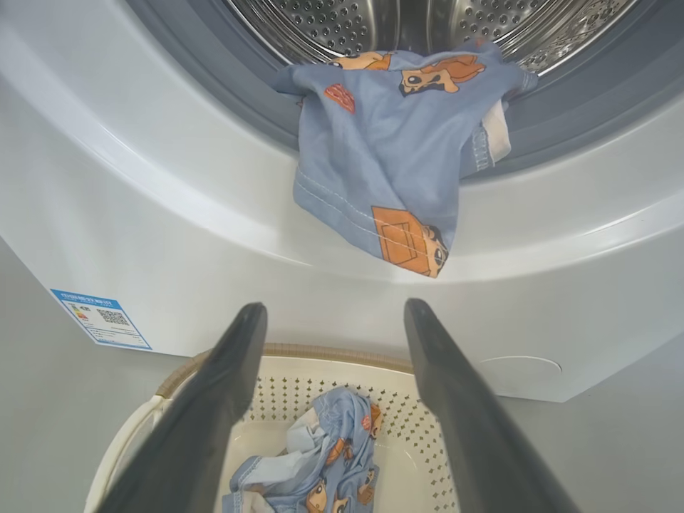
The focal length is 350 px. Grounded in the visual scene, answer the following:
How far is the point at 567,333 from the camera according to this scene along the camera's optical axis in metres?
0.31

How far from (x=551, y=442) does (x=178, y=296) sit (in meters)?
0.45

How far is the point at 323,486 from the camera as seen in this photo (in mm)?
300

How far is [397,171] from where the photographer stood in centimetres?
16.3

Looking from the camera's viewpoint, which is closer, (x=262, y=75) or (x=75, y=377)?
(x=262, y=75)

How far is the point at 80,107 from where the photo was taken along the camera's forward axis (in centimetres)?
18.9

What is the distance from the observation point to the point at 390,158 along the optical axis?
16.5 cm

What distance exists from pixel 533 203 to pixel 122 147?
0.848 ft

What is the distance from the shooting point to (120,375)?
0.41 meters

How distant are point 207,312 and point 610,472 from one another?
1.595 ft

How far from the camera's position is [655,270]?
234 mm

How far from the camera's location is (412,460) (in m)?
0.38

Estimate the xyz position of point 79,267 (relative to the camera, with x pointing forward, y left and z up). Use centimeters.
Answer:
(28.0, 21.2, -0.9)

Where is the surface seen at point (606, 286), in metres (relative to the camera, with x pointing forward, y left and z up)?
(0.251, -0.194, -0.022)

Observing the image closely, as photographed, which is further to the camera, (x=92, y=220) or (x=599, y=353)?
(x=599, y=353)

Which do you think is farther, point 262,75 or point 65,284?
point 65,284

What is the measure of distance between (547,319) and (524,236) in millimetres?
95
